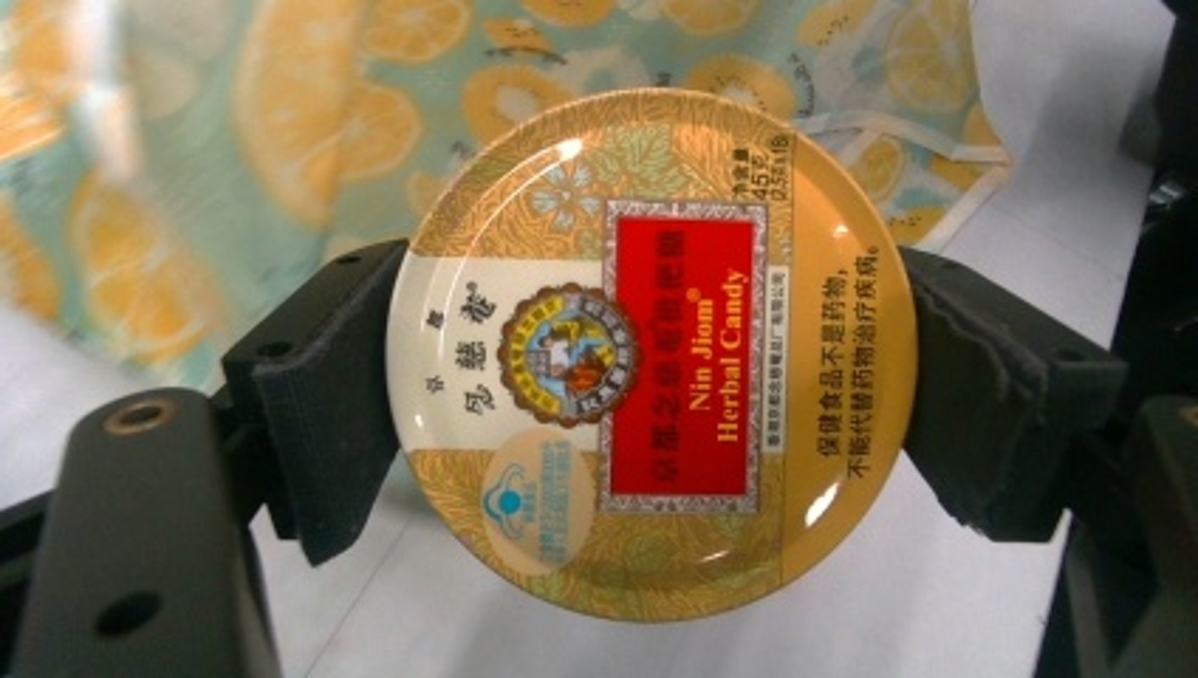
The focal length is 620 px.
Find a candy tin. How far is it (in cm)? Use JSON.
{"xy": [654, 351], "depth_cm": 7.3}
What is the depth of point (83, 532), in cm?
4.8
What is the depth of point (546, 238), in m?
0.07
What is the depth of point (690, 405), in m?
0.07
